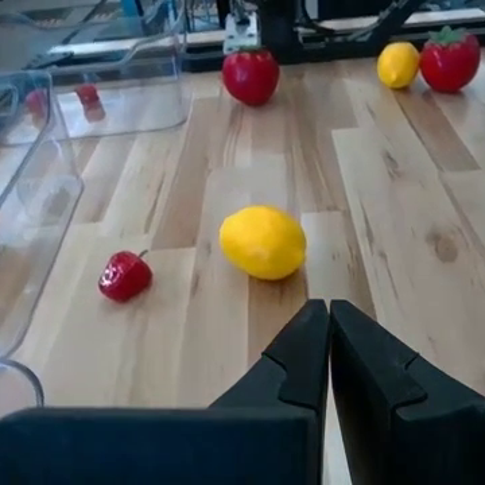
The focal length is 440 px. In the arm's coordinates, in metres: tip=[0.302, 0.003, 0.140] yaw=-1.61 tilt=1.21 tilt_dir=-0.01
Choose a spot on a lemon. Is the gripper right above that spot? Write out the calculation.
Lemon: at (263, 243)
Where the gripper would land: below the picture
Gap right in the picture ≈ -0.039 m
Gap up in the picture ≈ 0.159 m
Picture right, in the arm's axes = (cos(yaw), sin(yaw)) = (cos(-1.61), sin(-1.61)) = (-0.039, -0.999)
Picture up, in the arm's axes = (-sin(yaw), cos(yaw)) = (0.999, -0.039)
Move = gap right × picture right + gap up × picture up = -0.039 × (-0.039, -0.999) + 0.159 × (0.999, -0.039) = (0.160, 0.033) m
Goal = tip + move = (0.302, 0.003) + (0.160, 0.033) = (0.462, 0.036) m
Length of the move = √(0.160² + 0.033²) = 0.163 m
Lined up (within 0.02 m)? 0.163 ≥ 0.02, so no
